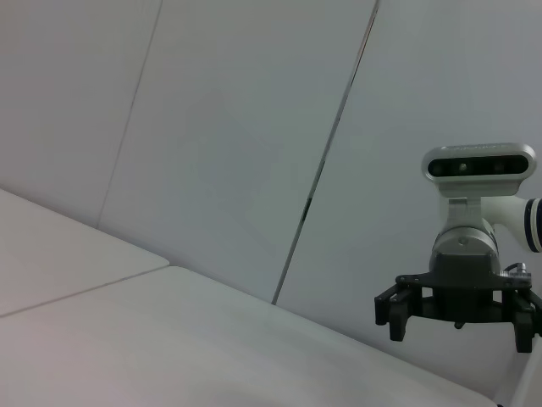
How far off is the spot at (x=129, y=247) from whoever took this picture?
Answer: 98.4 cm
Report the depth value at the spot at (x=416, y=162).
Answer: 84.3 cm
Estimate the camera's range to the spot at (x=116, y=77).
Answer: 101.9 cm
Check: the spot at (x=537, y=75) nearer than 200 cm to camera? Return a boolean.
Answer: true
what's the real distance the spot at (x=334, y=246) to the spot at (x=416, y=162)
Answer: 19.5 cm
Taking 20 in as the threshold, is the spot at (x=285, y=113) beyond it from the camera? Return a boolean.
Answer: true
